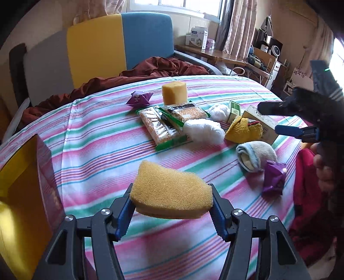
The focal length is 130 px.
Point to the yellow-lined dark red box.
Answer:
[26, 189]

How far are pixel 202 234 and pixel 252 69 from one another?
1.90 meters

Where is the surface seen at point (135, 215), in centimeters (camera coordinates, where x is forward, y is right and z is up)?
(15.0, -4.6, -8.2)

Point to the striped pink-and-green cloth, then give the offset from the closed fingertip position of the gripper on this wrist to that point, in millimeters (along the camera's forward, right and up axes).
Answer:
(103, 138), offset (95, -127, 59)

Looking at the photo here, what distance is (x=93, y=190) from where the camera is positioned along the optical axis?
0.16 meters

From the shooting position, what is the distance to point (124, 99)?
0.31 m

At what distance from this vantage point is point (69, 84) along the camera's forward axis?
1.914 feet

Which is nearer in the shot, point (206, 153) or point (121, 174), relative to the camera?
point (121, 174)

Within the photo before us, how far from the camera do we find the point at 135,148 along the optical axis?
0.712ft

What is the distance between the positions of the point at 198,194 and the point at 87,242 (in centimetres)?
15.7

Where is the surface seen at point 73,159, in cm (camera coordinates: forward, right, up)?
(19.2, -17.8, -1.6)

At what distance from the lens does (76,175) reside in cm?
17.5

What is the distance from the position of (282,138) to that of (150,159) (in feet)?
1.20

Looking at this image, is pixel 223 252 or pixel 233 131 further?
pixel 233 131

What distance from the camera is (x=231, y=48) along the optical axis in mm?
1106

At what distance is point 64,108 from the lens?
0.924 ft

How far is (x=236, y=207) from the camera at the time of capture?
16.3cm

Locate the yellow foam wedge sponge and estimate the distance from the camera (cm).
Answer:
[170, 198], 9.0 cm

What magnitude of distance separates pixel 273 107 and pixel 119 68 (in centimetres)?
89.4

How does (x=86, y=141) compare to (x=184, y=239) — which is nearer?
(x=184, y=239)
